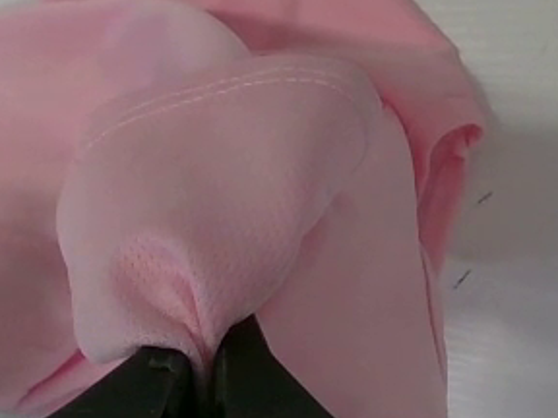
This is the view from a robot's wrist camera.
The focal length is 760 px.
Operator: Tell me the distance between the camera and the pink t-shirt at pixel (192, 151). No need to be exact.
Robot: 14 centimeters
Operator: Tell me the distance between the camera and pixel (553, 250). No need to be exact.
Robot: 32 centimeters
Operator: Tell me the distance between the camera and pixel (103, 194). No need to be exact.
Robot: 13 centimeters
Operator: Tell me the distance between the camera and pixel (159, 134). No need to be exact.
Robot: 15 centimeters
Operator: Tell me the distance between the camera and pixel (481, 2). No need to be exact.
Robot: 34 centimeters
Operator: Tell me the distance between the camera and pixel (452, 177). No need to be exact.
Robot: 33 centimeters
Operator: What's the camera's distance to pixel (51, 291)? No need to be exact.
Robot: 42 centimeters
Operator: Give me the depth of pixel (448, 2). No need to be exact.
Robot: 34 centimeters
